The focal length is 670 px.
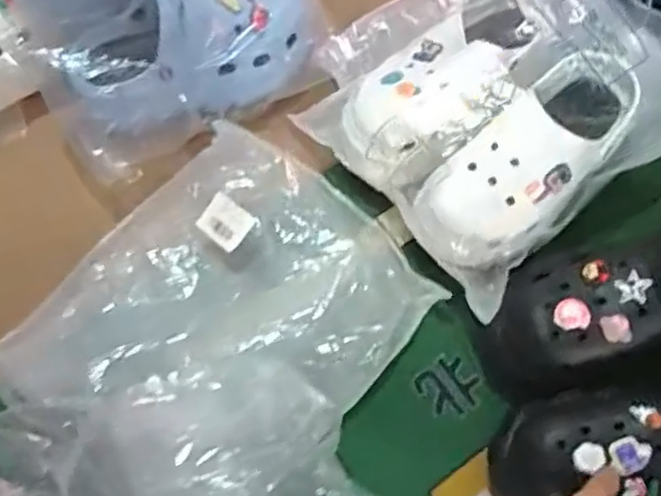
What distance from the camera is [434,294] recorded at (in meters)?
0.63

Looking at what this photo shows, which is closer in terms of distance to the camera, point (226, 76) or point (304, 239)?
point (304, 239)

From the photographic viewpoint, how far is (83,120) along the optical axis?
0.66 meters

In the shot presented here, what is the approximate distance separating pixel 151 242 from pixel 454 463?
1.173 feet

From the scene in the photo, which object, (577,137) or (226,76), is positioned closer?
(577,137)

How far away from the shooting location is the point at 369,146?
25.43 inches

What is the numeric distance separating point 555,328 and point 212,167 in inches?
14.39

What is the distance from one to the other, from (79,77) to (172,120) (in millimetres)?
94

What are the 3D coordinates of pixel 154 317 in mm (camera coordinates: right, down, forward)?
(-162, 67, 613)

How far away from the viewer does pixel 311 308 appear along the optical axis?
596mm

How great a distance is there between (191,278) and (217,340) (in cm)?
7.6

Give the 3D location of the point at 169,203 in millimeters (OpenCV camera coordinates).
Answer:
(-160, -40, 674)

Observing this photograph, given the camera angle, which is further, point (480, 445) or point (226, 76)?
point (226, 76)

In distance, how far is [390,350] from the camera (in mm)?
603

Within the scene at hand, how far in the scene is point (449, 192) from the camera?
2.013 ft

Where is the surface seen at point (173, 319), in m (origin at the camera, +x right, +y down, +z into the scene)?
(-0.144, 0.069, 0.610)

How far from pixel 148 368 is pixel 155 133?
24.9cm

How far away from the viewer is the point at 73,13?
2.203 ft

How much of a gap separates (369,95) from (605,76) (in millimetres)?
224

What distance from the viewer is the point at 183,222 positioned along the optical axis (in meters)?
0.66

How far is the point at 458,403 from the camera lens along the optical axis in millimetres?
617
